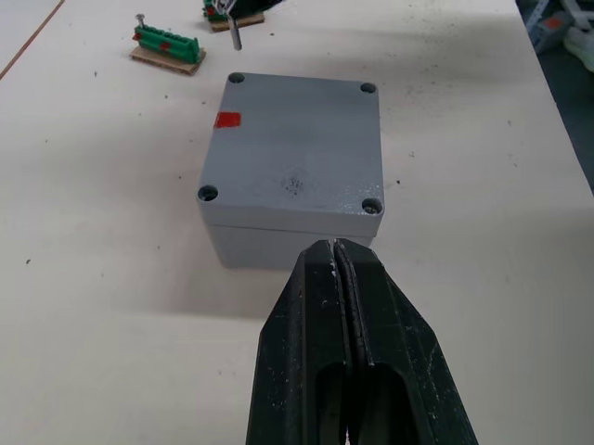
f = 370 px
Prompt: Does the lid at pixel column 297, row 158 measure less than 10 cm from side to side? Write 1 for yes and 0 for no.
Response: 1

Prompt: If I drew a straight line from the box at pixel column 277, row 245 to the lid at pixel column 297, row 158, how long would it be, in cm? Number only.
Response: 3.8

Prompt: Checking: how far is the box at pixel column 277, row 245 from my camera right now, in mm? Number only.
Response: 156

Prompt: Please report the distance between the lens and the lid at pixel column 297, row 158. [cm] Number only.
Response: 14.7

